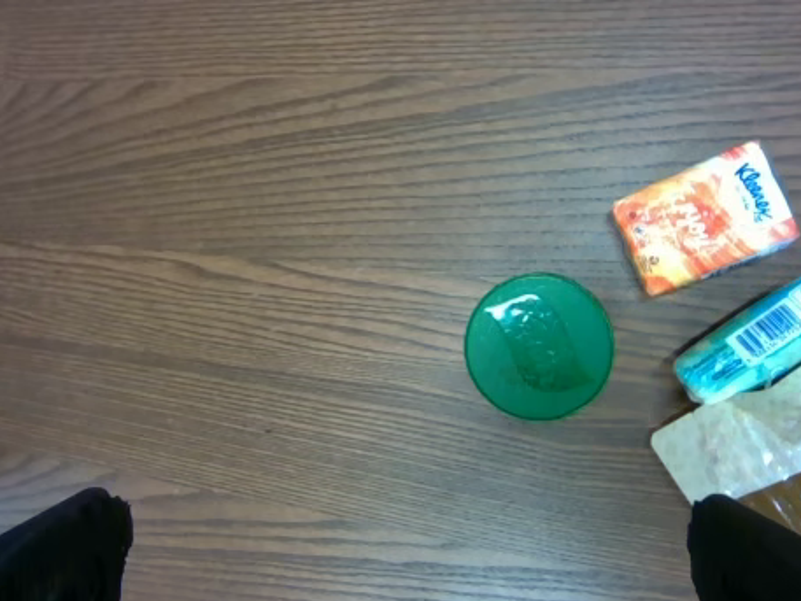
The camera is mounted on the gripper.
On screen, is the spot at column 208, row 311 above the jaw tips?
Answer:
Yes.
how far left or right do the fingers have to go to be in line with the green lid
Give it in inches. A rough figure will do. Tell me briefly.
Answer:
It's 2 inches right.
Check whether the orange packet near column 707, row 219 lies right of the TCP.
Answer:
yes
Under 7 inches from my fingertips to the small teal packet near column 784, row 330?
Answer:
no
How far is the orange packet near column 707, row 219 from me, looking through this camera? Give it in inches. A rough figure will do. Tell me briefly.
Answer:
11 inches.
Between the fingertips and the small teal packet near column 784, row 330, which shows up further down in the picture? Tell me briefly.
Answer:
In the picture, the fingertips appear further down.
